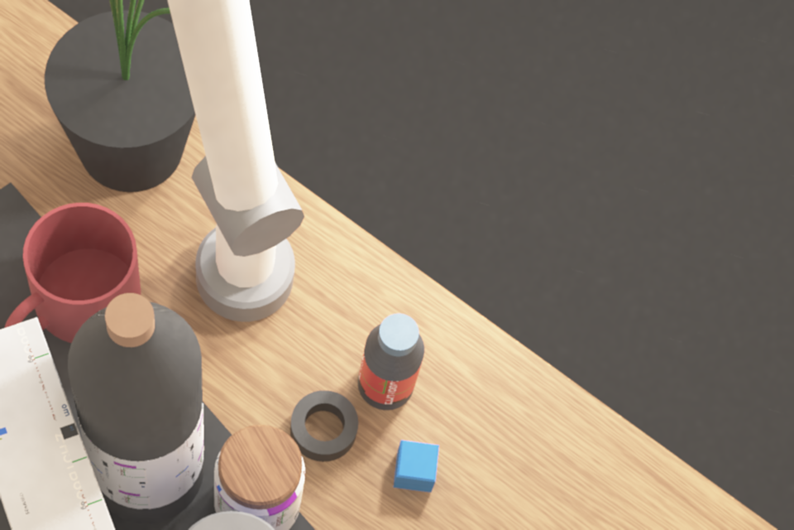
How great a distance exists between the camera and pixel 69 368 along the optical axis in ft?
3.64

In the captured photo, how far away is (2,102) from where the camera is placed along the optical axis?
4.769 feet

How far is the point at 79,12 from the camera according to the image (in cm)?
247.0

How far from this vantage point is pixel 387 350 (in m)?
1.28

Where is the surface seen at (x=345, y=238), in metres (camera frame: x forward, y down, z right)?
(1.432, -0.023, -0.044)

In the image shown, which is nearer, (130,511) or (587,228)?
(130,511)

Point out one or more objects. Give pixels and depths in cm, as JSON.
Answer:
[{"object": "bottle", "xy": [140, 407], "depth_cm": 109.2}, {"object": "mug", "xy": [77, 267], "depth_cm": 139.0}]

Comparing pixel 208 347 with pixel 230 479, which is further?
pixel 208 347

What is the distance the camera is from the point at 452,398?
4.529 ft

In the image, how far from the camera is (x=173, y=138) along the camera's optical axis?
134.2 centimetres

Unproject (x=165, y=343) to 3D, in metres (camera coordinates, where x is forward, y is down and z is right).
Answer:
(1.081, 0.050, -0.148)

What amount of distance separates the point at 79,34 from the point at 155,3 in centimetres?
115.3

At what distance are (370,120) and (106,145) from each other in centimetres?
114.5

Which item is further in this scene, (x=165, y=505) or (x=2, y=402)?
(x=165, y=505)

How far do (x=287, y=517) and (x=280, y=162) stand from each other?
1176 mm

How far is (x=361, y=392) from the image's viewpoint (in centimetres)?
137.0

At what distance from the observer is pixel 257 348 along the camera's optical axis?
1.38 m

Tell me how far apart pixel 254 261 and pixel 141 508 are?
0.685 ft
